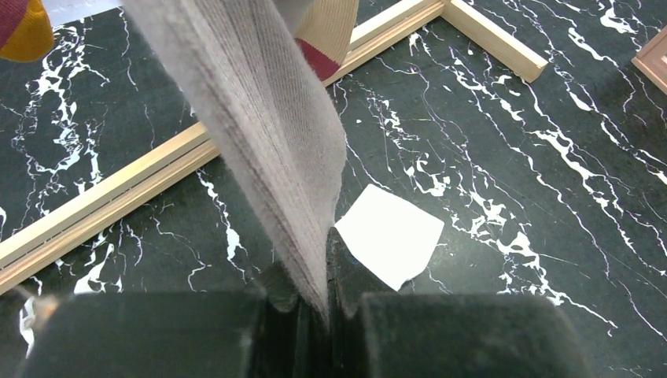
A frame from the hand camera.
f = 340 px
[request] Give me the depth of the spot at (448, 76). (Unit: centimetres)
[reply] 36.3 centimetres
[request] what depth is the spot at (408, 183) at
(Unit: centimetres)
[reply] 31.5 centimetres
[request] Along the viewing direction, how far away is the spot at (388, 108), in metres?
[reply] 0.350 metres
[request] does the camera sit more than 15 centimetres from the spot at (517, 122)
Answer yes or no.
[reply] yes
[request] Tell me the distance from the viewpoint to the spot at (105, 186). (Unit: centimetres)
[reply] 27.9 centimetres
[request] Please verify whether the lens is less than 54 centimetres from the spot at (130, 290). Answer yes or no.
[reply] yes
